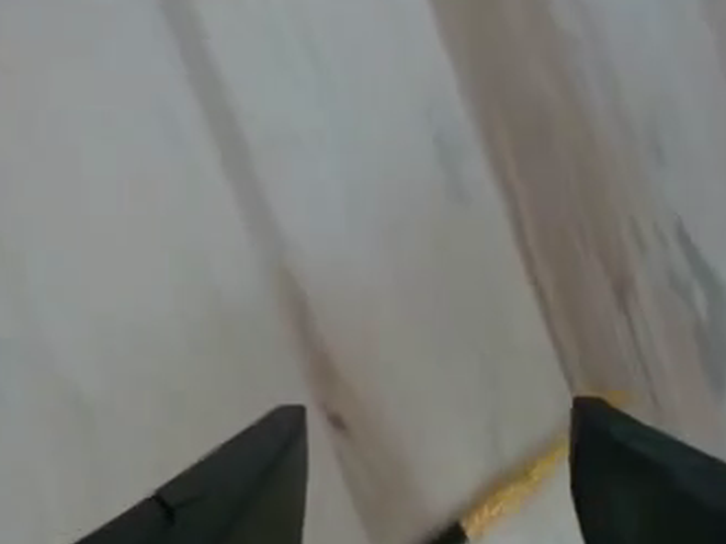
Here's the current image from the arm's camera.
Q1. Is the camera closer to the spot at pixel (x=58, y=251) than to the spot at pixel (x=218, y=534)? Yes or no?
A1. No.

Q2. Find the distance between the spot at pixel (x=119, y=332) and the spot at pixel (x=593, y=99).
A2. About 10.5 cm.

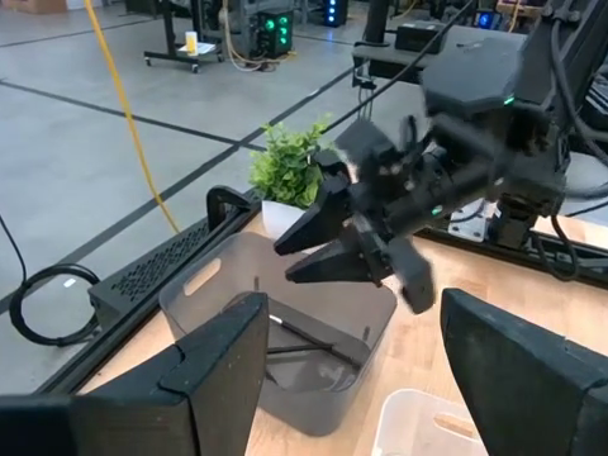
Q3. Is the camera closer to the spot at pixel (x=52, y=23) than to the spot at pixel (x=123, y=340)? Yes or no?
A3. No.

Q4. Find the distance between the spot at pixel (x=42, y=183) and the spot at pixel (x=507, y=123).
A4. About 263.7 cm.

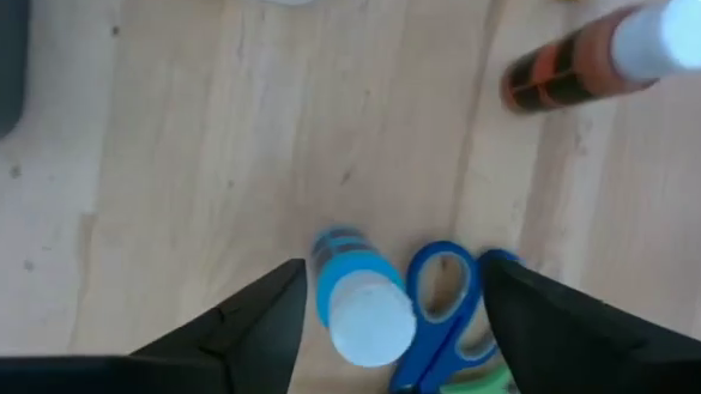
Q5. Find the distance between the spot at pixel (x=414, y=379) and the spot at pixel (x=496, y=356).
A5. About 5.4 cm.

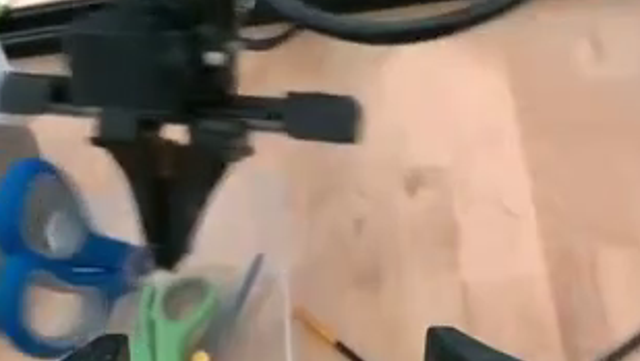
Q6. Find the distance between the spot at pixel (x=79, y=164) and the spot at pixel (x=448, y=310).
A6. About 31.8 cm.

